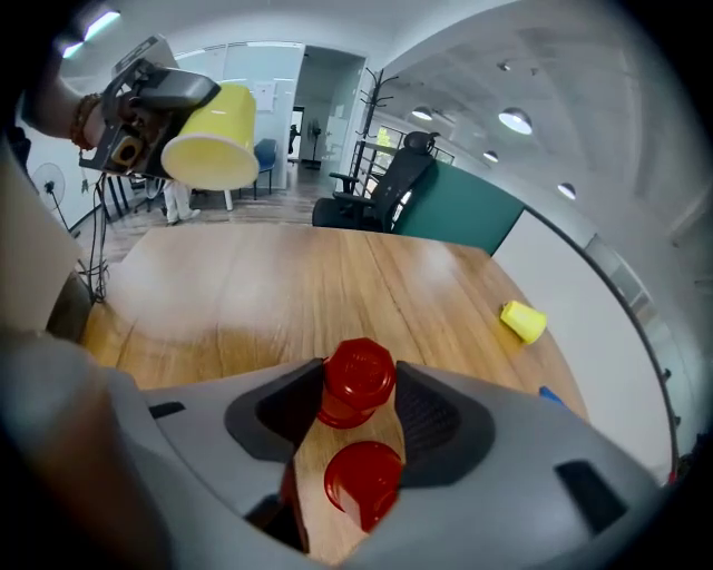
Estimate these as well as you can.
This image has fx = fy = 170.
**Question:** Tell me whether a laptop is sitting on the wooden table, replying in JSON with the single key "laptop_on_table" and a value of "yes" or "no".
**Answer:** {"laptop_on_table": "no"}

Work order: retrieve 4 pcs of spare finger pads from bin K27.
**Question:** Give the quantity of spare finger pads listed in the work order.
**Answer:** 4 pcs

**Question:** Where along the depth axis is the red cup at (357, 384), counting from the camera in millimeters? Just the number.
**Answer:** 85

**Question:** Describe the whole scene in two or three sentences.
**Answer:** A wide-angle view looks across a wooden table in a bright office, with a gripper in the foreground holding a red object between its dark jaws. At the upper left, a hand-held device grips a yellow cup, while another yellow cup lies on its side on the right of the table. A black office chair, a coat stand and an open doorway are visible in the background.

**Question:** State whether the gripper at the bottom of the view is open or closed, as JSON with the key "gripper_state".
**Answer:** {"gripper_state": "closed"}

